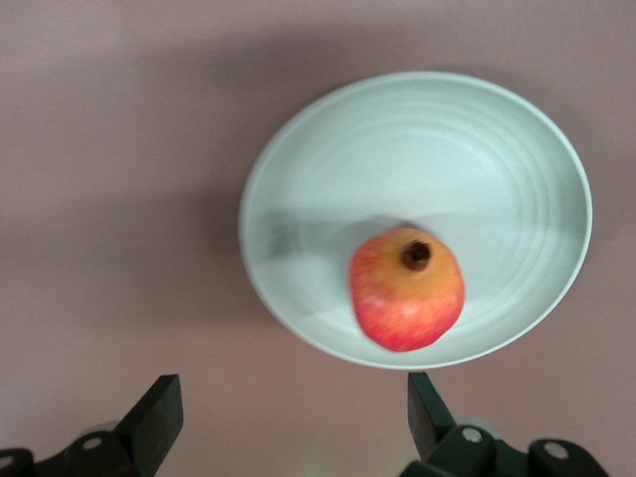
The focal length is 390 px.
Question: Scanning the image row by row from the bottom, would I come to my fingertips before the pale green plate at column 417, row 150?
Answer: Yes

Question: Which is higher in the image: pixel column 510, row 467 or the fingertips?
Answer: The fingertips

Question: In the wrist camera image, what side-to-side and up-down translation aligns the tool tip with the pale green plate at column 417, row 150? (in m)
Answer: right by 0.073 / up by 0.106

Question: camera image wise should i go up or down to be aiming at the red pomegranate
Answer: up

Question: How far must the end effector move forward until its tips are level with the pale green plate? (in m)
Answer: 0.089

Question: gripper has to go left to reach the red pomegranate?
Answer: No

